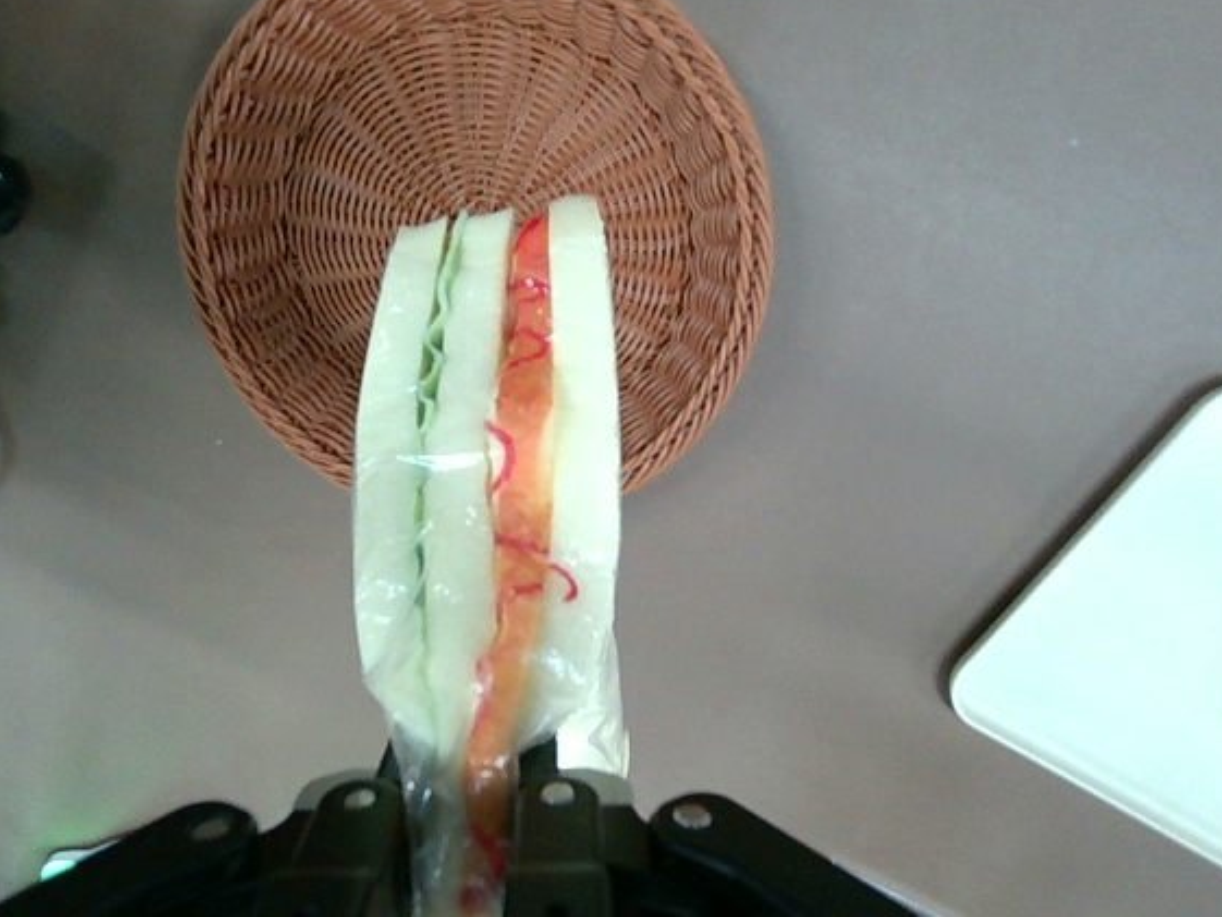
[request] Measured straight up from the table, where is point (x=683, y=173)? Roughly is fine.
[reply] around 16 mm
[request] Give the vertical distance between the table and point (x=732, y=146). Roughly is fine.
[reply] around 62 mm
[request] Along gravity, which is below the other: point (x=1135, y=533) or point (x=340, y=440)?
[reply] point (x=1135, y=533)
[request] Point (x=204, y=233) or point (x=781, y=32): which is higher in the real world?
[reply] point (x=204, y=233)
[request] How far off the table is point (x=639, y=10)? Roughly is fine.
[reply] around 58 mm
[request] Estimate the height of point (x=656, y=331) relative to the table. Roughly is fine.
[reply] around 18 mm
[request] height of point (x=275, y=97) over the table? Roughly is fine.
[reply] around 34 mm
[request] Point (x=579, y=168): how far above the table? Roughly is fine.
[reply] around 22 mm
